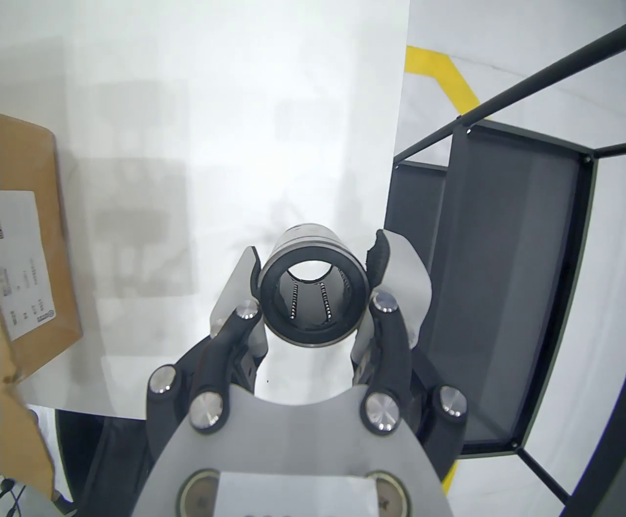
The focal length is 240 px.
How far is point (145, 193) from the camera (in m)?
0.250
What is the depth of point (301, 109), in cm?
24.5
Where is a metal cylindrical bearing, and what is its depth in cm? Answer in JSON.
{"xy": [310, 304], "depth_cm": 12.9}
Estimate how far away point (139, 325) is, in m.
0.274
